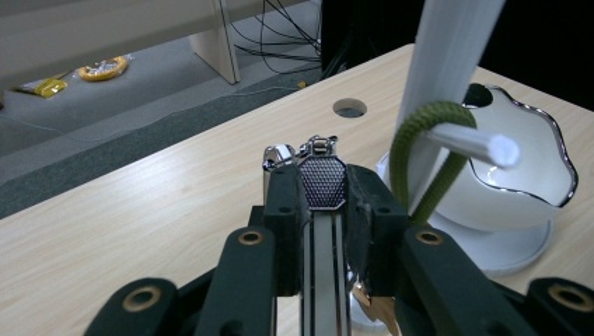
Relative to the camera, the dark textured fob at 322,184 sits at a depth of 11 cm.
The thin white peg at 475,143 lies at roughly 7 cm from the camera.
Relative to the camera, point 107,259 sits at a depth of 29 cm.
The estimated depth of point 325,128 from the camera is 42 cm.
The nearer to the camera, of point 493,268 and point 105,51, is point 493,268.
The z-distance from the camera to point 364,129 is 41 cm.
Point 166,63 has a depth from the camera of 194 cm.
